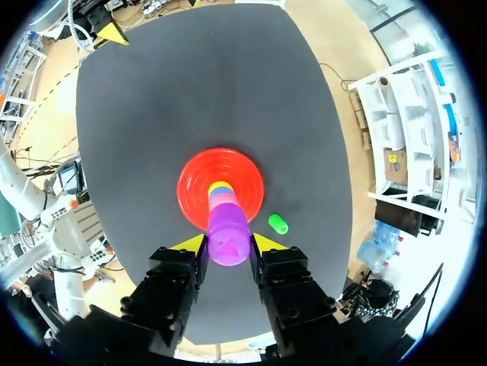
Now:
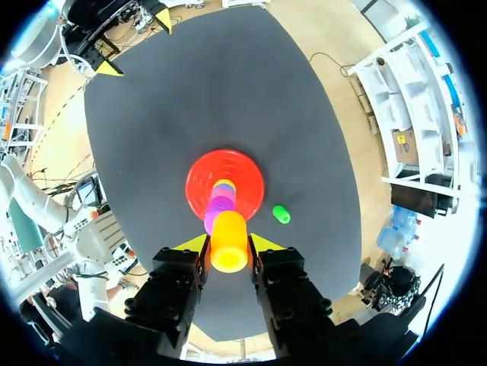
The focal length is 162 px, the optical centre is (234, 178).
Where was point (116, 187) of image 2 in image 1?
[100, 177]
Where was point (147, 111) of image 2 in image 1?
[144, 96]
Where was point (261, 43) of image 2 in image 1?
[276, 44]
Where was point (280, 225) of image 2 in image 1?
[277, 235]
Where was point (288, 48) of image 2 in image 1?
[302, 53]
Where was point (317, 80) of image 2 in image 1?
[327, 90]
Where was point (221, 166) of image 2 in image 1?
[219, 166]
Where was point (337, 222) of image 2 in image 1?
[329, 234]
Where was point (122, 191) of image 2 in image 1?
[106, 181]
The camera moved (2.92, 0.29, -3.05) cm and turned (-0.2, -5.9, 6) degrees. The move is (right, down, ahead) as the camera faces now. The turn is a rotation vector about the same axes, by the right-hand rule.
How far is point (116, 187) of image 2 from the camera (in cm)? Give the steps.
Match in image 1: (100, 177)
Lens distortion: too large to triangulate
Depth by eye ≈ 34.9 cm
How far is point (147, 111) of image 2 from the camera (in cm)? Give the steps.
Match in image 1: (144, 96)
Lens distortion: too large to triangulate
Depth by eye ≈ 32.9 cm
